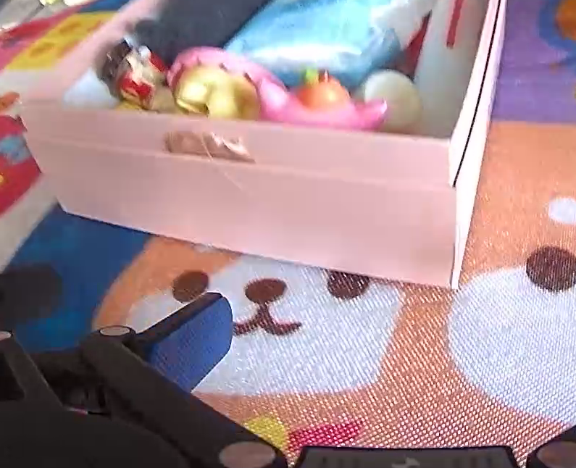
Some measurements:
Question: What's the z-distance of the white bottle at [395, 96] from the camera? Answer in a sentence.
Answer: The camera is separated from the white bottle at [395, 96] by 7.6 inches.

Question: Along the viewing direction, how far away is pixel [151, 331]? Answer in a sentence.
Answer: Pixel [151, 331] is at a depth of 4.3 inches.

Question: what depth is pixel [80, 130] at
Answer in a sentence.
Answer: Pixel [80, 130] has a depth from the camera of 8.4 inches.

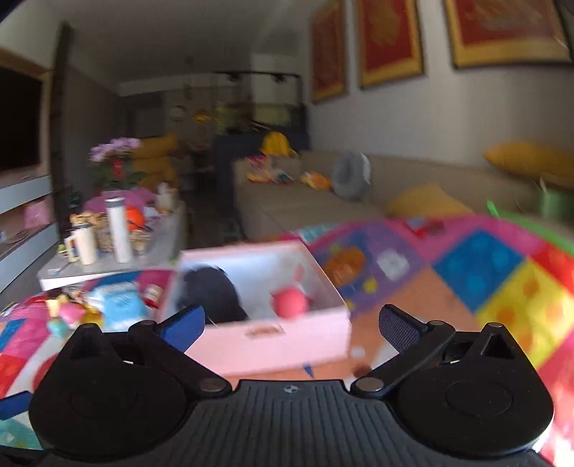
Question: What's the z-distance of pixel [153, 180] from the camera? Answer in a sentence.
Answer: The camera is separated from pixel [153, 180] by 89.4 inches.

Question: Along the viewing direction, how far away is pixel [120, 212]? Answer in a sentence.
Answer: Pixel [120, 212] is at a depth of 28.8 inches.

Question: what depth is the ball at [290, 304] at
Answer in a sentence.
Answer: The ball at [290, 304] has a depth from the camera of 8.8 inches.

